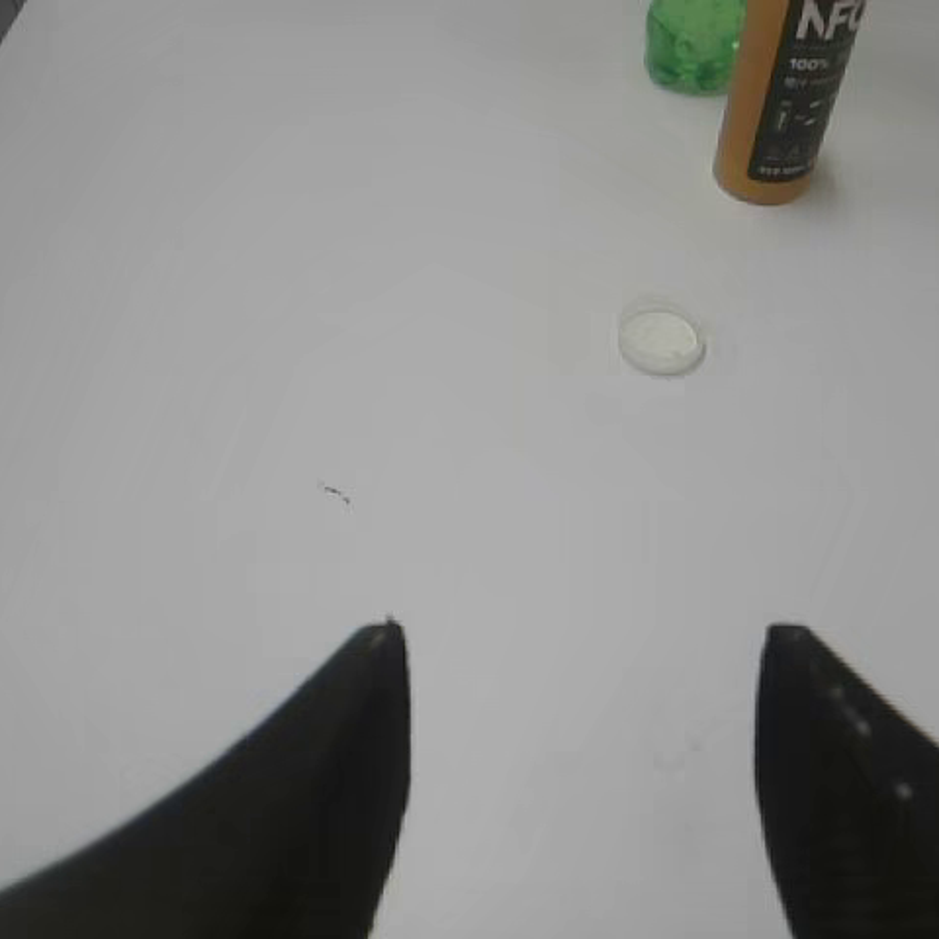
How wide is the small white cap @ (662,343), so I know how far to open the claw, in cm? Best guess: 4 centimeters.
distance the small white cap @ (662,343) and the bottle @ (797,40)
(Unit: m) 0.14 meters or so.
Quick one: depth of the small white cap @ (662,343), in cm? Around 44 centimeters.
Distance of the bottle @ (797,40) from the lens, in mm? About 420 millimeters.
